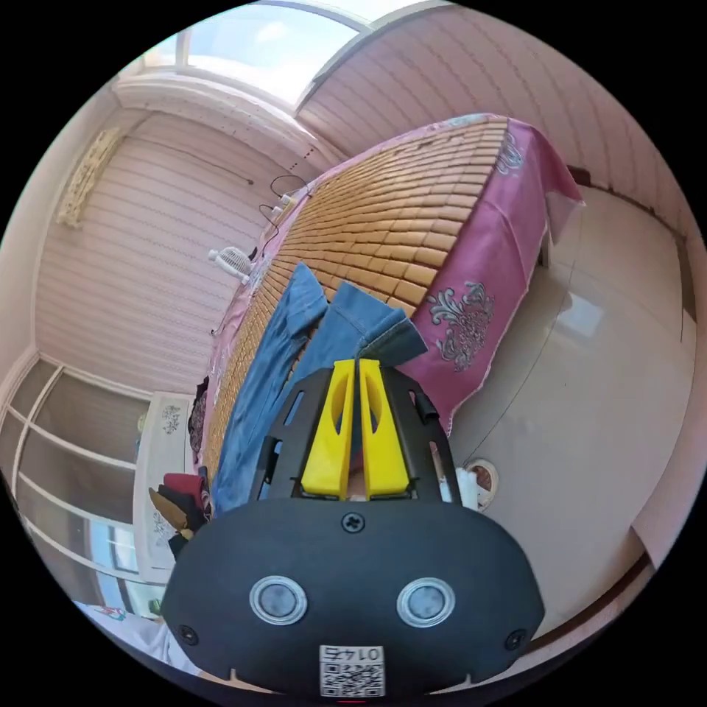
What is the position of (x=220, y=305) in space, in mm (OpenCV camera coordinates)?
(-1374, -557, 1801)

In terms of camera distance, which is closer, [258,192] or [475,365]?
[475,365]

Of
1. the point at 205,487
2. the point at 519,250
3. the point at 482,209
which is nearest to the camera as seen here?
the point at 482,209

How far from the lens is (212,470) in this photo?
0.820m

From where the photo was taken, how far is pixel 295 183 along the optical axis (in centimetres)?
154.0

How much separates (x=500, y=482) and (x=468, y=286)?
0.615 meters

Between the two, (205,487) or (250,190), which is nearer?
(205,487)

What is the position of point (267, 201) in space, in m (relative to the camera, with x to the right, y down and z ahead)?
(-0.838, -1.513, 1.518)

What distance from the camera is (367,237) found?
32.7cm

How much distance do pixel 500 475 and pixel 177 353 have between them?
269.9 centimetres

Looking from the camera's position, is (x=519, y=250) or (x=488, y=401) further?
(x=488, y=401)

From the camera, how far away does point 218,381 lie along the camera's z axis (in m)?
1.134

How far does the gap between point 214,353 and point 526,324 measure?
213.7 cm

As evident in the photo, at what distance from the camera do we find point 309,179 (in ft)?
5.061

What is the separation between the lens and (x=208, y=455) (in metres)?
0.972

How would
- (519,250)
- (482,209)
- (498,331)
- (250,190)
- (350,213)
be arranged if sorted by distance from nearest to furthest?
(482,209)
(519,250)
(498,331)
(350,213)
(250,190)

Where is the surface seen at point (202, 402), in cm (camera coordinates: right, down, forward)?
(-124.1, 33.6, 139.2)

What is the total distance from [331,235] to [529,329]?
0.668 meters

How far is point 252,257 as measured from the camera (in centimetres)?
137.6

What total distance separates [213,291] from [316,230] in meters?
1.751

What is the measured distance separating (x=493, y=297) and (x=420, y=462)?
0.297m

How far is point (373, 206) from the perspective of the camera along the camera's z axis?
34.9 centimetres

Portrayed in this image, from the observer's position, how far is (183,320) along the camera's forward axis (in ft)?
5.352
